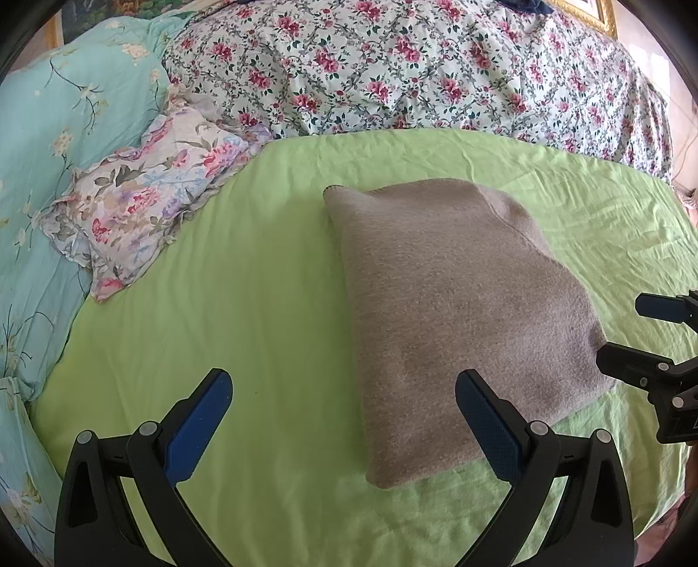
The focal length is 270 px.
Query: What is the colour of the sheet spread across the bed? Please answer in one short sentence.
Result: The sheet is light green.
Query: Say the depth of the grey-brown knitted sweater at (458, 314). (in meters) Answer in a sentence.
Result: It's about 0.179 m away.
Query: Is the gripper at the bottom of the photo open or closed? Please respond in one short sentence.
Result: The gripper is open.
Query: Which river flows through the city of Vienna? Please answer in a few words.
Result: The Danube River
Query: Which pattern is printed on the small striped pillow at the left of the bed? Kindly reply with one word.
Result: Floral
